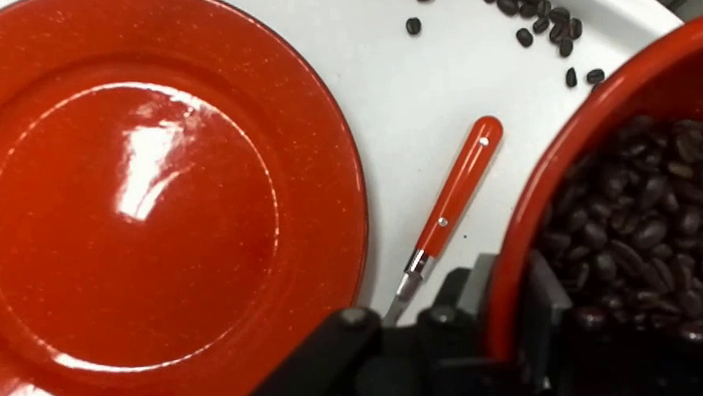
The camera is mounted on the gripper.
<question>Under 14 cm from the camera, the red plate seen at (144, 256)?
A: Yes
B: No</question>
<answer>B: No</answer>
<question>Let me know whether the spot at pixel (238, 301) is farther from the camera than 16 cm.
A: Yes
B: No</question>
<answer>A: Yes</answer>
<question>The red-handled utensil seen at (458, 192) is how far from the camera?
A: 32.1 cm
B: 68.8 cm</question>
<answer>A: 32.1 cm</answer>
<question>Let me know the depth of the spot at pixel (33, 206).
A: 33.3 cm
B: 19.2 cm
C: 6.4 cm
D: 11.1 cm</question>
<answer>A: 33.3 cm</answer>
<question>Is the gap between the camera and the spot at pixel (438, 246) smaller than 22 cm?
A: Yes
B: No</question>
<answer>B: No</answer>
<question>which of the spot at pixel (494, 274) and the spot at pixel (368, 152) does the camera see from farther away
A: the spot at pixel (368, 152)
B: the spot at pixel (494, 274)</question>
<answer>A: the spot at pixel (368, 152)</answer>
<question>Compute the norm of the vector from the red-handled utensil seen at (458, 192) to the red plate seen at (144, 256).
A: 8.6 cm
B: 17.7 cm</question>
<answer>B: 17.7 cm</answer>
